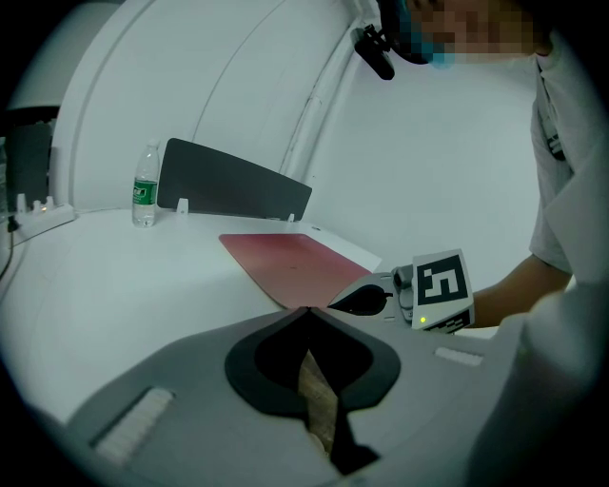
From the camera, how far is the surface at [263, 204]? 70.7 centimetres
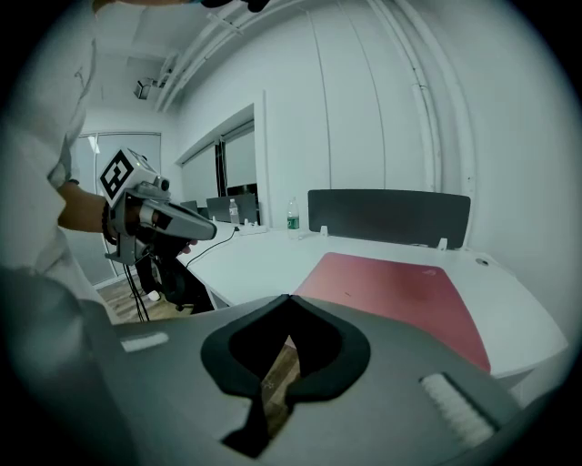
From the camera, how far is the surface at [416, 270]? 34.9 centimetres
